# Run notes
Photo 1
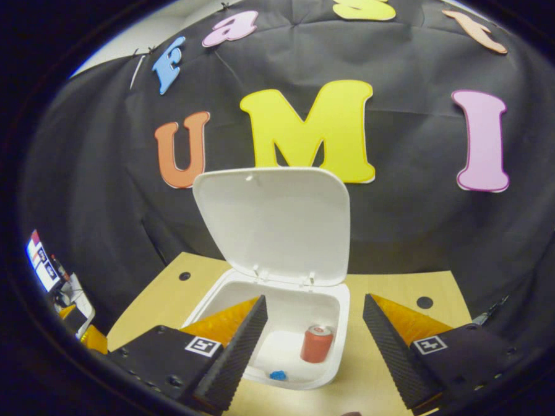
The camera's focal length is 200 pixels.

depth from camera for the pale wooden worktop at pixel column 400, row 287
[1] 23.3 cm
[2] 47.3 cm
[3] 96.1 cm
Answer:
2
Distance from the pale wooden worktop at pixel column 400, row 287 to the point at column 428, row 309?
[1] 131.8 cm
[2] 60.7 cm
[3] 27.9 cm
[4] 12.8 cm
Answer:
4
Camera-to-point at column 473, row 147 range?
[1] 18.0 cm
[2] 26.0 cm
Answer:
2
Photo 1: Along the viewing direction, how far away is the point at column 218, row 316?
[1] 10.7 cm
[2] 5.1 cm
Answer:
1
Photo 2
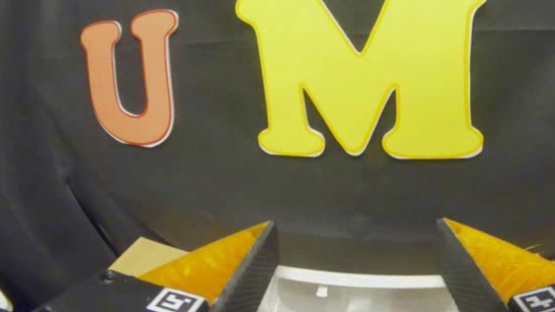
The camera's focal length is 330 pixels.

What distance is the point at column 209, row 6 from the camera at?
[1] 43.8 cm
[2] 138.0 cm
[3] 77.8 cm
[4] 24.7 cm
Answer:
1
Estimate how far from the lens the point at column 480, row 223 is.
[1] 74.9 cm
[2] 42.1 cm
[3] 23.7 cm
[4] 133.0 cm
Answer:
2
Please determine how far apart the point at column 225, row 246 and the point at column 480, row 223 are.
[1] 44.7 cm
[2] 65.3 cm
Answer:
1
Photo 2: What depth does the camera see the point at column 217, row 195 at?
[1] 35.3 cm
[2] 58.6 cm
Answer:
2
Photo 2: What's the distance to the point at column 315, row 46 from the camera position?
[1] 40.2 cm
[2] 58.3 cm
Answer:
1
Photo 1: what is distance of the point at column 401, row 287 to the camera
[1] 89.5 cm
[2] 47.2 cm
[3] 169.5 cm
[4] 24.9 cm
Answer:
2
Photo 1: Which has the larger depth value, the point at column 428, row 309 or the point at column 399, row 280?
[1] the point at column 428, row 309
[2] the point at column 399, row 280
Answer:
2
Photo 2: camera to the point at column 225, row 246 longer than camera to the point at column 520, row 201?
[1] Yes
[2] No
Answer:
2
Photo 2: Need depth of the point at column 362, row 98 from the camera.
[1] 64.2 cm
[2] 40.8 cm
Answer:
2
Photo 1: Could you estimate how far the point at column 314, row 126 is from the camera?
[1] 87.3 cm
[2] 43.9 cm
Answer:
2
